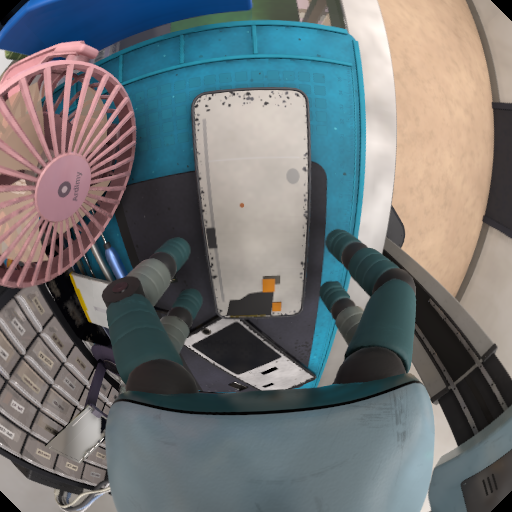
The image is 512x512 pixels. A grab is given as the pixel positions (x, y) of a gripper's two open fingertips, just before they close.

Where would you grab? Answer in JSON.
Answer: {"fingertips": [[186, 220], [323, 213]]}

